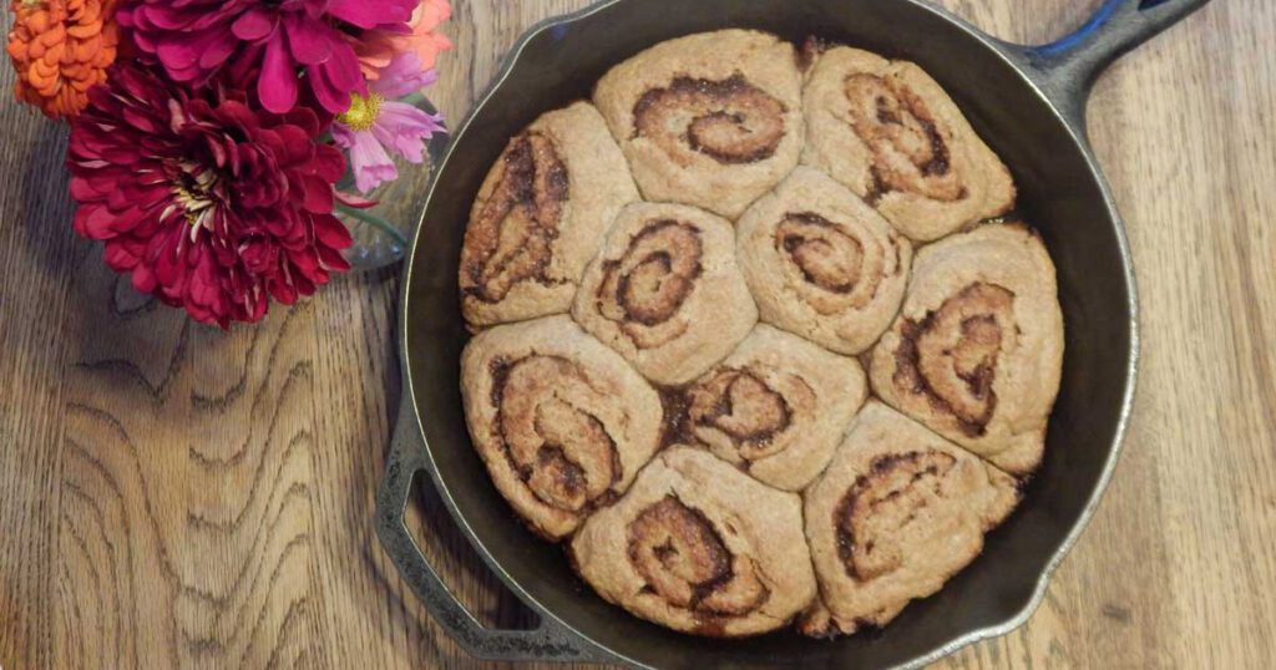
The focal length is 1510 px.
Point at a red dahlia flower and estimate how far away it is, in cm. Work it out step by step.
Location: (207, 196)
Edge pixels: (74, 123), (342, 269)
Apparent size = √((342 - 74)² + (269 - 123)²) = 305 px
True size ≈ 9.7 cm
Depth = focal length × true size / apparent size = 1510 × 9.7 / 305 = 48.0 cm
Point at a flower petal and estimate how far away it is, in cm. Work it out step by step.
Location: (277, 79)
Edge pixels: (276, 35), (278, 112)
Apparent size = √((278 - 276)² + (112 - 35)²) = 77 px
True size ≈ 2.4 cm
Depth = focal length × true size / apparent size = 1510 × 2.4 / 77 = 47.1 cm
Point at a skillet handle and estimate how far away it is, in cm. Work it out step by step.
Location: (431, 579)
Edge pixels: (385, 465), (526, 659)
Apparent size = √((526 - 385)² + (659 - 465)²) = 240 px
True size ≈ 9.0 cm
Depth = focal length × true size / apparent size = 1510 × 9.0 / 240 = 56.6 cm
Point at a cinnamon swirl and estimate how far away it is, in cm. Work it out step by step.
Location: (977, 345)
Edge pixels: (975, 452), (982, 227)
Apparent size = √((982 - 975)² + (452 - 227)²) = 225 px
True size ≈ 8.6 cm
Depth = focal length × true size / apparent size = 1510 × 8.6 / 225 = 57.7 cm
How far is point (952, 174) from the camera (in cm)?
58.5
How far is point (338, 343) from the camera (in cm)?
63.0
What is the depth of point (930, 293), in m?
0.575
